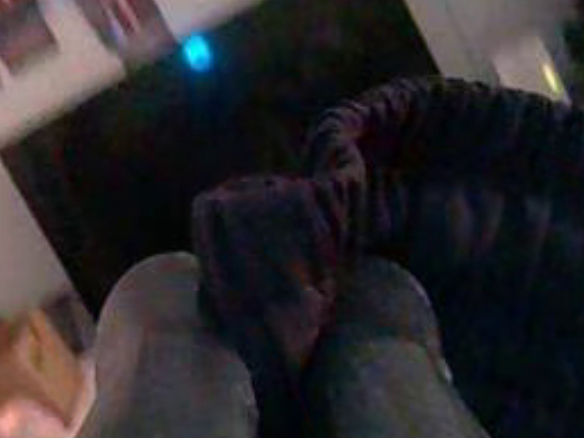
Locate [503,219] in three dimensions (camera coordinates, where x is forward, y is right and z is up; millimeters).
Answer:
(103, 23, 0)

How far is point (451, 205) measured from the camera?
0.329 feet

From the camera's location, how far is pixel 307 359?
71 millimetres

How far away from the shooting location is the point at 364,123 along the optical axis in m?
0.09

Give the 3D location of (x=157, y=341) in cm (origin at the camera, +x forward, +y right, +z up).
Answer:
(6.9, -1.0, -0.9)

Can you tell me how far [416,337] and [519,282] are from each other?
1.35 inches

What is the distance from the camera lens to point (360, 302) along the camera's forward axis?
0.08 meters

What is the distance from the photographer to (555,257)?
10.4 cm

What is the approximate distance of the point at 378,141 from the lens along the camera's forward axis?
95 millimetres

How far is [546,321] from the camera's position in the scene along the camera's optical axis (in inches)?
4.15

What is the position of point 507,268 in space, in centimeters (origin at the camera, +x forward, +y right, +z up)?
(10.3, 2.3, -0.6)

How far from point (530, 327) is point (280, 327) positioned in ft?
0.14

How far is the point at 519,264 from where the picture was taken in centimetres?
10.3

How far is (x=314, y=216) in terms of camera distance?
7.7 cm
